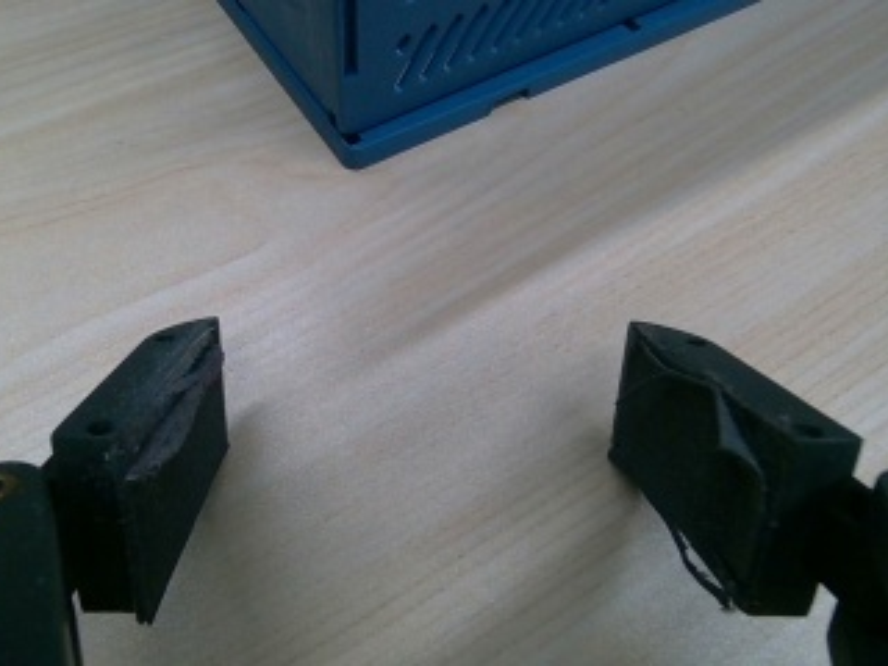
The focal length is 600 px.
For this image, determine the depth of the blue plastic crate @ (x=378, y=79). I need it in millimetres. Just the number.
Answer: 125
